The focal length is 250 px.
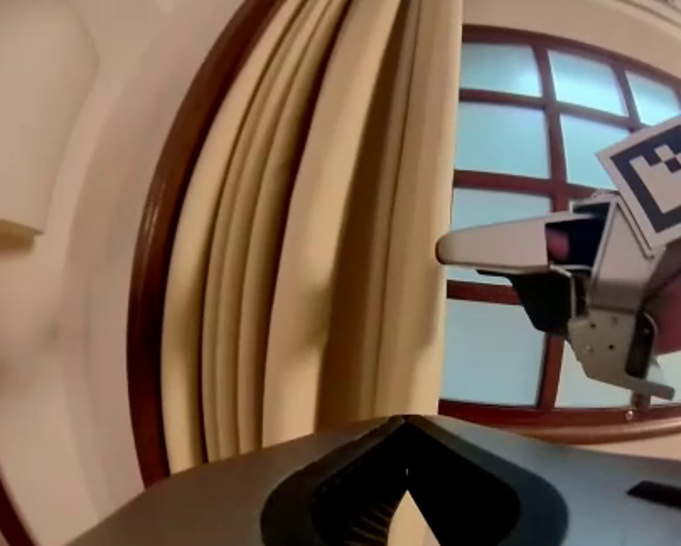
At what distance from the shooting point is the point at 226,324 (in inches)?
15.00

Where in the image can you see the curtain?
(363,199)

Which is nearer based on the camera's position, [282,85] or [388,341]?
[388,341]

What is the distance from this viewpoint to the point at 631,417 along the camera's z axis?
29.7 centimetres

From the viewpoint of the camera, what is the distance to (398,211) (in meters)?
0.314

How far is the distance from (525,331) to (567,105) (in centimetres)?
64.8

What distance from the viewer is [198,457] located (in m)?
0.389

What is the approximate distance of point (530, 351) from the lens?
0.446 m

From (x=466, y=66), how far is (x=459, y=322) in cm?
74.7

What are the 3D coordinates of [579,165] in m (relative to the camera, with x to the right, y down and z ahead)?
(0.574, -0.290, 0.436)

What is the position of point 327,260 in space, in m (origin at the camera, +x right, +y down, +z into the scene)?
(-0.016, -0.016, 0.326)

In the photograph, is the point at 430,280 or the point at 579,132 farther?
the point at 579,132

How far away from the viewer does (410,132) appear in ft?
1.070

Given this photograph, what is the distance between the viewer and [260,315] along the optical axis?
0.363 m

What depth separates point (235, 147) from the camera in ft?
1.415

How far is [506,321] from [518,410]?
0.213 m

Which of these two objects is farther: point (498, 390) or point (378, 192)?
point (498, 390)

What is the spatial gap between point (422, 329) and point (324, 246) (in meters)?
0.158
